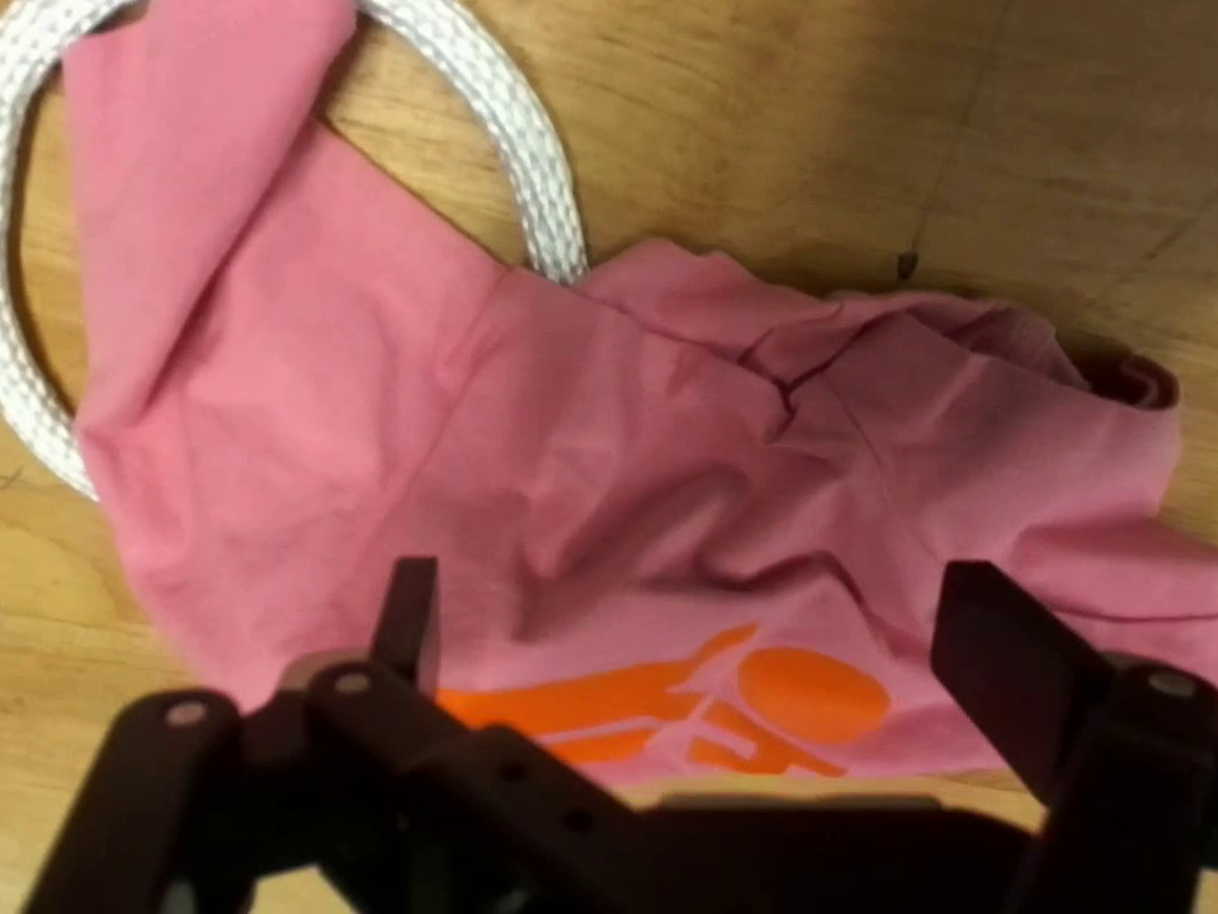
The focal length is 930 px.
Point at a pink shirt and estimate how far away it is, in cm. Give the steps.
Pixel: (511, 433)
Edge pixels: (86, 313), (1192, 537)
Apparent span = √((1192 - 86)² + (537 - 313)²) = 1128 px
Actual span ≈ 27.2 cm
Depth = focal length · actual span / apparent span = 930 · 27.2 / 1128 = 22.4 cm
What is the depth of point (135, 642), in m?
0.286
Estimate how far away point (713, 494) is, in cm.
22.0
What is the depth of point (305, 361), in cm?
22.7
